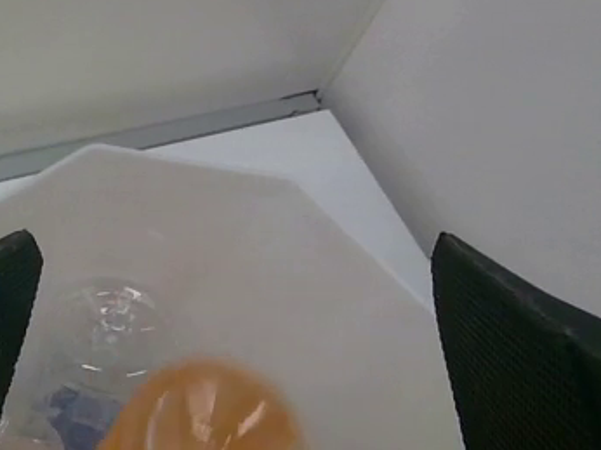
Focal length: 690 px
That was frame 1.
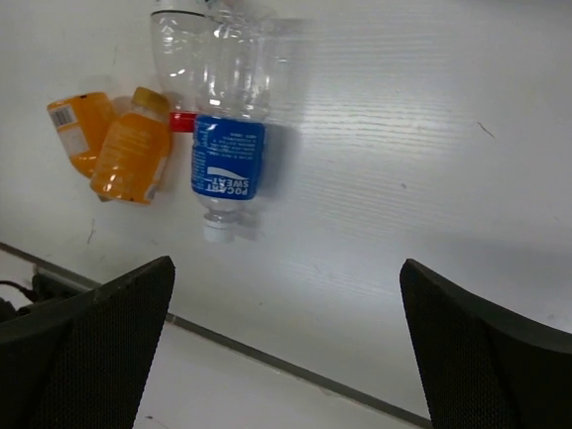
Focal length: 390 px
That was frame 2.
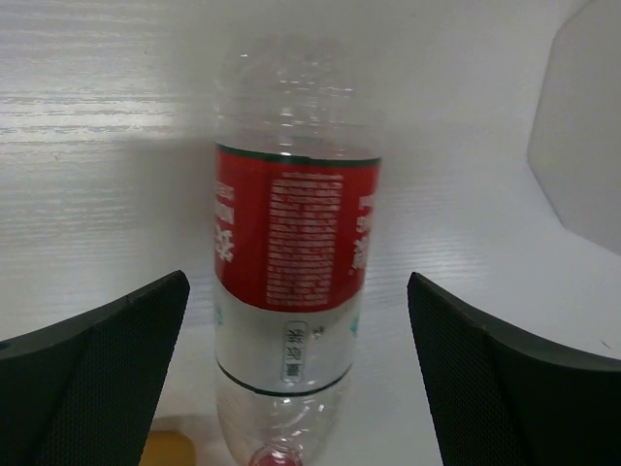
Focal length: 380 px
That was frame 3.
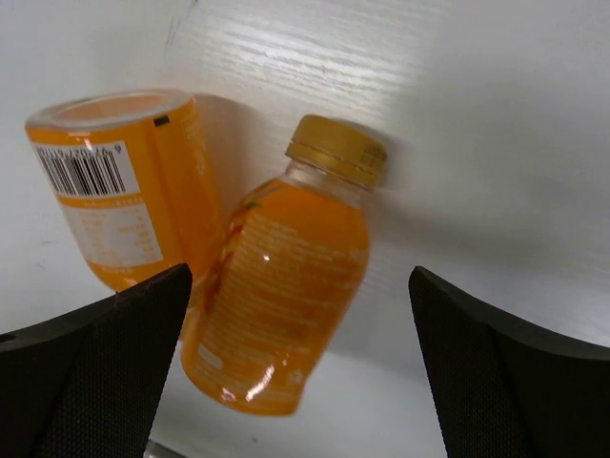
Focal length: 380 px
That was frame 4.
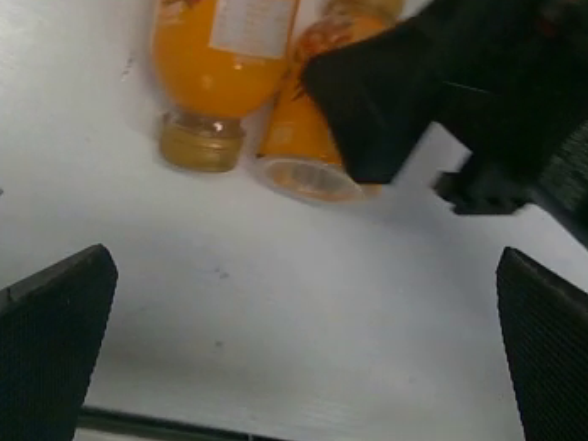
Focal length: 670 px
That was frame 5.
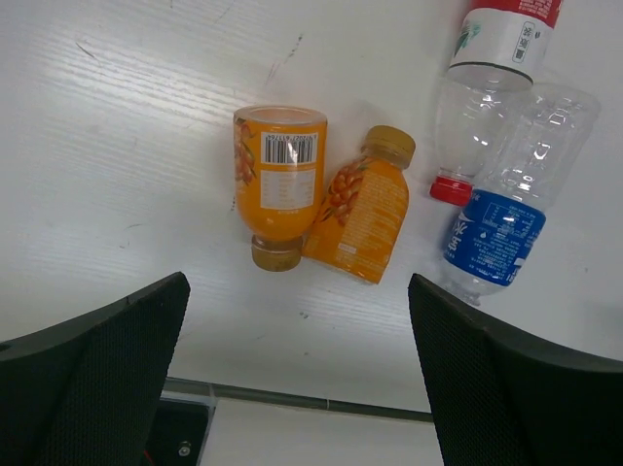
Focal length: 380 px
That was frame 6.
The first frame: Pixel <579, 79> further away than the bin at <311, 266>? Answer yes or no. Yes
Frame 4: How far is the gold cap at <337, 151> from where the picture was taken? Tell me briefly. Looks like 142 millimetres.
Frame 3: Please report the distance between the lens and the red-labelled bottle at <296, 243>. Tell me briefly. Estimated at 120 millimetres.
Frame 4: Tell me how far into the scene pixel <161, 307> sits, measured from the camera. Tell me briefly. 123 millimetres.
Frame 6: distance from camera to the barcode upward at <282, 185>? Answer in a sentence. It's about 246 millimetres away.
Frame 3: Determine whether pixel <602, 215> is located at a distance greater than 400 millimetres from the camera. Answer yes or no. No
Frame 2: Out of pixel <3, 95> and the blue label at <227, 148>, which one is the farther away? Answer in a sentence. That's pixel <3, 95>.
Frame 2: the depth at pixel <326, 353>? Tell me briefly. Around 371 millimetres.
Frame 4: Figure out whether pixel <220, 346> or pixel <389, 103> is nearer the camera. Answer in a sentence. Pixel <220, 346> is closer to the camera.
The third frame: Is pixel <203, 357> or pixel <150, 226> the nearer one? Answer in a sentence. Pixel <150, 226> is in front.
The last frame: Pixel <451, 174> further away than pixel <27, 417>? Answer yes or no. Yes
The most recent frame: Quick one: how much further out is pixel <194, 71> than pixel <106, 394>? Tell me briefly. Approximately 187 millimetres.
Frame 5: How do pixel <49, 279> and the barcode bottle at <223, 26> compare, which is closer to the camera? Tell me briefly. Going with pixel <49, 279>.
